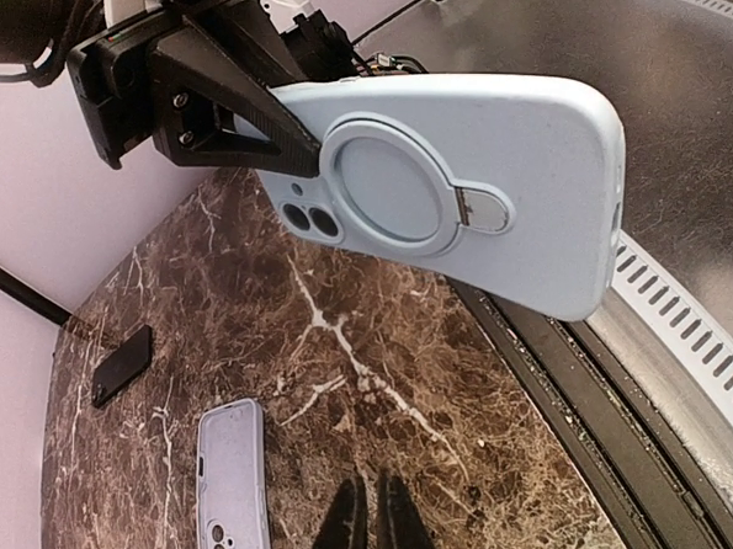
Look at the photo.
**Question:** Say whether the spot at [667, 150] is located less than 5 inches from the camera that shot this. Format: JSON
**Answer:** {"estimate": false}

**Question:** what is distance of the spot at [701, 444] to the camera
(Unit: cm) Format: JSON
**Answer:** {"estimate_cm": 17.5}

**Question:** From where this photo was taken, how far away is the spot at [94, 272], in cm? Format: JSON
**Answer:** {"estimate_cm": 78.2}

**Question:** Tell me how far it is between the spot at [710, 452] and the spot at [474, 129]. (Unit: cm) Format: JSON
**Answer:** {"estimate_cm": 22.7}

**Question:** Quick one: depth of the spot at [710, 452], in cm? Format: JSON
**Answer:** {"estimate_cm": 16.9}

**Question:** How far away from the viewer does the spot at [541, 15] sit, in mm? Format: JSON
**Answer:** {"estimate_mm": 453}

